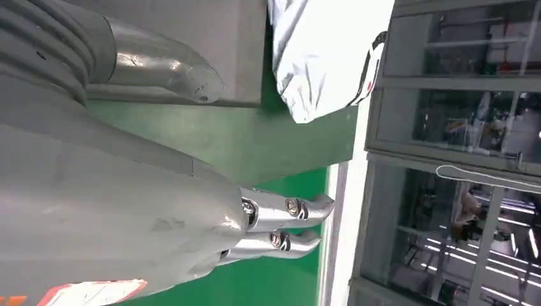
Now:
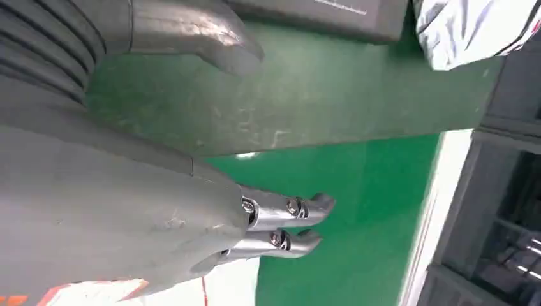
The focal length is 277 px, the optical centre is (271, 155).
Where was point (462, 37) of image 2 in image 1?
[310, 99]
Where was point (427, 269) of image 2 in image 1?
[348, 284]
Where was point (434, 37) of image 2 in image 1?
[291, 99]
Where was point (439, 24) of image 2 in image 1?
[292, 89]
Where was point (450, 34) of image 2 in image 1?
[301, 97]
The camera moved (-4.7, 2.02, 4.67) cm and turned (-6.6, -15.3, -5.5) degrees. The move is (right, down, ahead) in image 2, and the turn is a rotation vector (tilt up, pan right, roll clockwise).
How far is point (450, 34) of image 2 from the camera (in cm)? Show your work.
Match in image 1: (301, 97)
Lens distortion: small
With the camera's turn undone = (301, 97) rotated by (6.6, 15.3, 5.5) degrees = (390, 64)
Parallax in x = 390 − 450 = -60 px
Pixels from centre = 390 − 271 = 119 px
Depth = (focal length × move right − pixels from centre × move ahead) ÷ parallax = (277 × (-4.7) − 119 × 4.67) ÷ (-60) = (-1301.9 − 555.73) ÷ (-60) = -1857.63 ÷ (-60) = 31.0 cm
